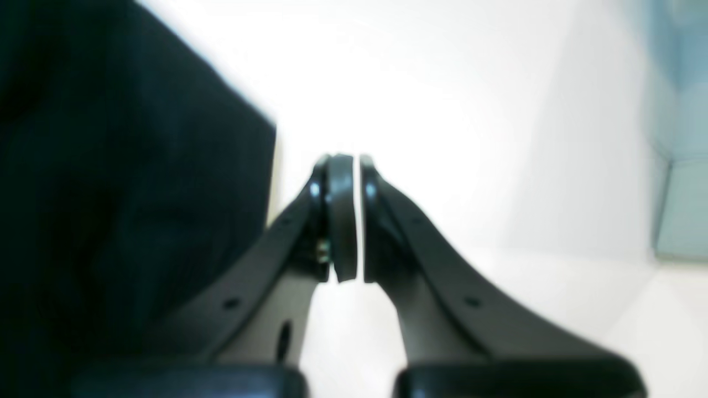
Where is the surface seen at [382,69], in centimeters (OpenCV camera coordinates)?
(2.0, -9.3, 21.6)

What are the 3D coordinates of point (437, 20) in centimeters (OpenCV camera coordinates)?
(6.3, -13.7, 23.1)

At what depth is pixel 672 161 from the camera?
30.6cm

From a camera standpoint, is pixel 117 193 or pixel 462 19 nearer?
pixel 117 193

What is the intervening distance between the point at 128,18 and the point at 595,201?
0.389 meters

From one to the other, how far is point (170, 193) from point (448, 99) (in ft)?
0.663

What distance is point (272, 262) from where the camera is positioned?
7.1 centimetres

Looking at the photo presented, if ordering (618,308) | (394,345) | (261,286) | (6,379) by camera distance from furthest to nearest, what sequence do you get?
(618,308) → (394,345) → (6,379) → (261,286)

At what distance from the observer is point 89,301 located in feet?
0.505

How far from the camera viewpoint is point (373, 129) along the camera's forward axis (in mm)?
214

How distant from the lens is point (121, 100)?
0.523 ft

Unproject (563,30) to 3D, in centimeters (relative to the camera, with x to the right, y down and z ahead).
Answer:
(19.4, -15.8, 27.9)

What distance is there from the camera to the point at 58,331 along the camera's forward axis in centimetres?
14.9

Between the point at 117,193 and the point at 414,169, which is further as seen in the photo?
the point at 414,169

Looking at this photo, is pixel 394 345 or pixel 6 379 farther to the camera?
pixel 394 345

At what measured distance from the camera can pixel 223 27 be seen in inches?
7.09

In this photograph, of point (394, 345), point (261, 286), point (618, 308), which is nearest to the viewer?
point (261, 286)

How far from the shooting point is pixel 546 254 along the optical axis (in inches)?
10.55

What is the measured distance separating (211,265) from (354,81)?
150mm

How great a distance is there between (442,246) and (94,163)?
6.98 inches

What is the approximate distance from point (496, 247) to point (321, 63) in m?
0.196

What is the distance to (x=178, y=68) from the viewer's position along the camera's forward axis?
170 millimetres

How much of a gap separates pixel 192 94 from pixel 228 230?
3.17 inches
